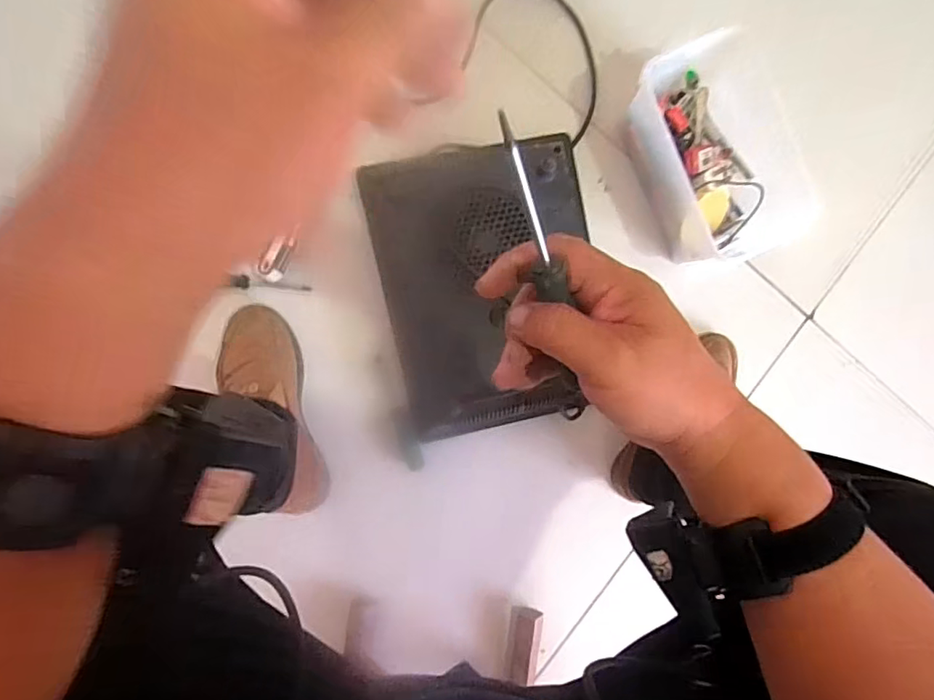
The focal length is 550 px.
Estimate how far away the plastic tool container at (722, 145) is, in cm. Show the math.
Edge pixels: (672, 49), (758, 256)
True size ≈ 28.3 cm
Size in the image = √((758 - 672)² + (256 - 49)²) = 224 px
Distance = focal length × true size / size in the image = 550 × 28.3 / 224 = 69.5 cm
